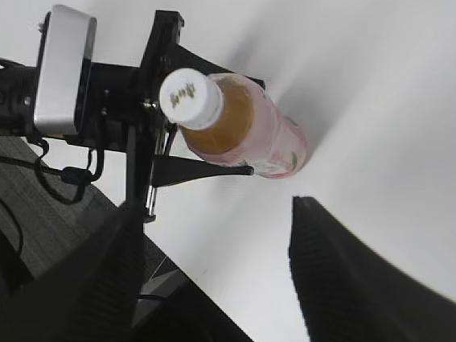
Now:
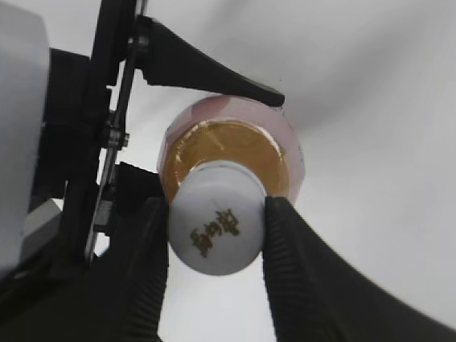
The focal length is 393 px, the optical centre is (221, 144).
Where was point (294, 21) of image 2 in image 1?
[275, 45]
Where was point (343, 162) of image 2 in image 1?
[337, 131]
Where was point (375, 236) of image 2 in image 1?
[380, 183]
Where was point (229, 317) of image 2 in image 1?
[280, 286]
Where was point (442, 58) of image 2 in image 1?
[387, 35]
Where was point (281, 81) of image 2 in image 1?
[276, 87]
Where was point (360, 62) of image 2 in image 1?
[329, 56]
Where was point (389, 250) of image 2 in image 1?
[396, 192]
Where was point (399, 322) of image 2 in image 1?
on the gripper
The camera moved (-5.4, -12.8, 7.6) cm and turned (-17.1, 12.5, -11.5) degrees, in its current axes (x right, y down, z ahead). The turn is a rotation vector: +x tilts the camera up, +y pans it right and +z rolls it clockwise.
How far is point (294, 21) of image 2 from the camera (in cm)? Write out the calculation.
In image 1: (275, 45)
Lens distortion: small
With the camera's turn undone = (275, 45) rotated by (17.1, -12.5, 11.5) degrees = (224, -86)
Parallax in y = -86 - 21 = -107 px
Pixels from centre = -86 - 144 = -230 px
Depth = (focal length * move down - pixels from centre * move ahead) / parallax = (393 * (-12.8) - (-230) * 7.6) / (-107) = (-5030.4 - (-1748)) / (-107) = -3282.4 / (-107) = 30.7 cm
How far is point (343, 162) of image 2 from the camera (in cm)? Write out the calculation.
In image 1: (337, 131)
Lens distortion: small
With the camera's turn undone = (337, 131) rotated by (17.1, -12.5, 11.5) degrees = (264, 28)
Parallax in y = 28 - 162 = -134 px
Pixels from centre = 28 - 144 = -116 px
Depth = (focal length * move down - pixels from centre * move ahead) / parallax = (393 * (-12.8) - (-116) * 7.6) / (-134) = (-5030.4 - (-881.6)) / (-134) = -4148.8 / (-134) = 31.0 cm
